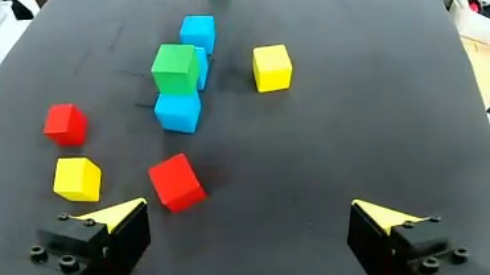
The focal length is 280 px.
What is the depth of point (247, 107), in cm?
25.7
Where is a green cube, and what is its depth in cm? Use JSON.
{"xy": [175, 69], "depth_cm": 20.6}
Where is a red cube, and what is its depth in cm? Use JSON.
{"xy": [177, 188], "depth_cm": 18.6}
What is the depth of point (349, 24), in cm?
32.2
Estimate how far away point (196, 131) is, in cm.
24.4
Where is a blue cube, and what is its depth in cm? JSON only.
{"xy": [177, 110], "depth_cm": 21.9}
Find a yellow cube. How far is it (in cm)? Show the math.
Location: (271, 62)
Endpoints: (269, 47), (276, 88)
Size in the image = sqrt((276 - 269)**2 + (88 - 47)**2) = 42 px
Actual size ~ 3.9 cm
Distance = focal length * actual size / size in the image = 280 * 3.9 / 42 = 26.0 cm
